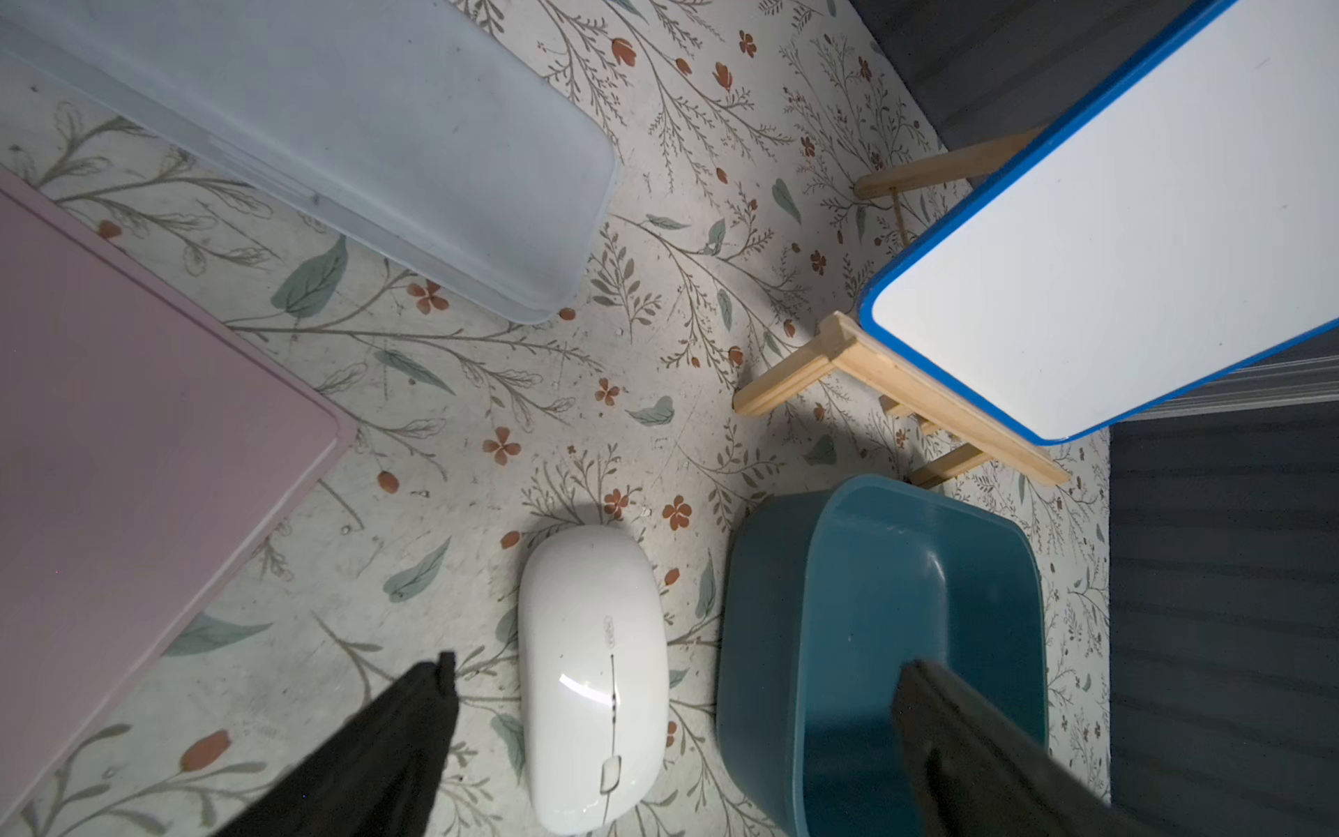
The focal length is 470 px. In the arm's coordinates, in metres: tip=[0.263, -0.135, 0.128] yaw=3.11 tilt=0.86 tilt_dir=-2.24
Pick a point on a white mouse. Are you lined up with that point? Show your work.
White mouse: at (593, 623)
Spot straight below the gripper: (514, 604)
Offset right in the image ≈ 0.025 m
Offset up in the image ≈ -0.007 m
Image right, in the arm's axes = (cos(yaw), sin(yaw)) = (cos(3.11), sin(3.11)) = (-1.000, 0.032)
Image up, in the arm's axes = (-sin(yaw), cos(yaw)) = (-0.032, -1.000)
Move = offset right · image right + offset up · image up = 0.025 · (-1.000, 0.032) + (-0.007) · (-0.032, -1.000) = (-0.025, 0.008) m
Goal = tip + move = (0.263, -0.135) + (-0.025, 0.008) = (0.238, -0.127) m
Length of the move = √((-0.025)² + 0.008²) = 0.026 m
Lined up (within 0.02 m)? 0.026 ≥ 0.02, so no
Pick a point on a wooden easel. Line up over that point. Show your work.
Wooden easel: at (844, 350)
Spot straight below the gripper: (514, 604)
Offset right in the image ≈ 0.108 m
Offset up in the image ≈ 0.093 m
Image right, in the arm's axes = (cos(yaw), sin(yaw)) = (cos(3.11), sin(3.11)) = (-1.000, 0.032)
Image up, in the arm's axes = (-sin(yaw), cos(yaw)) = (-0.032, -1.000)
Move = offset right · image right + offset up · image up = 0.108 · (-1.000, 0.032) + 0.093 · (-0.032, -1.000) = (-0.111, -0.090) m
Goal = tip + move = (0.263, -0.135) + (-0.111, -0.090) = (0.152, -0.225) m
Length of the move = √((-0.111)² + (-0.090)²) = 0.143 m
Already lined up (within 0.02 m)? 0.143 ≥ 0.02, so no
